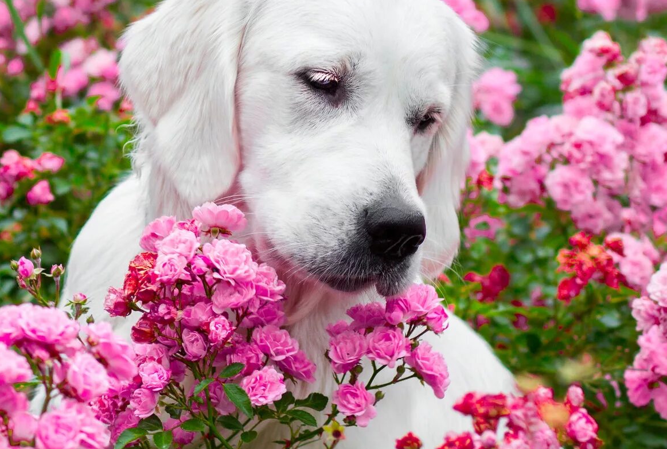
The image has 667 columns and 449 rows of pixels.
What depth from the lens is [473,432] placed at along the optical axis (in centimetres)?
255

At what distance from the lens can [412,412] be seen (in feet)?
9.21

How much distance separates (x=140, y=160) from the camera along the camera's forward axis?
9.23 ft

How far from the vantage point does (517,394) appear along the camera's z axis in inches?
115

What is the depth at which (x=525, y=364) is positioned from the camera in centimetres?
333

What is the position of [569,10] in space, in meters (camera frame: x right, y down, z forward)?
(1.15, -1.05, 5.42)

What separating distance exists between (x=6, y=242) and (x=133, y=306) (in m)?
1.38

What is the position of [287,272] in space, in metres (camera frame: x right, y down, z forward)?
(-0.11, 0.11, 2.60)

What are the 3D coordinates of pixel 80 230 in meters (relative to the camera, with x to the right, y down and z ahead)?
(-0.74, 0.02, 3.20)

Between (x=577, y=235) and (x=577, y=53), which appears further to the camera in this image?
(x=577, y=53)

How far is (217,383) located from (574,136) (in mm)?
1452

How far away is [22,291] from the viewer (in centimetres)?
355

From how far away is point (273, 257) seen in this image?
102 inches

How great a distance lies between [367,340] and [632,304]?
2.83ft

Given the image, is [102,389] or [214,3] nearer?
[102,389]

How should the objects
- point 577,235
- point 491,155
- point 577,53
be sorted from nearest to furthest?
point 577,235 < point 491,155 < point 577,53

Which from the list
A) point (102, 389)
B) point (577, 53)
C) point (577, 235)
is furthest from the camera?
point (577, 53)

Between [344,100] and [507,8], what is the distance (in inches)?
141

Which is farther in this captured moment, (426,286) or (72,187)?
(72,187)

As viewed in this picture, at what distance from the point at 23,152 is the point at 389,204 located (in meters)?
2.23

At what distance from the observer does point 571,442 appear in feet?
6.79

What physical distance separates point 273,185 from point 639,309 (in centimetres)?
95

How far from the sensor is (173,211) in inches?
106
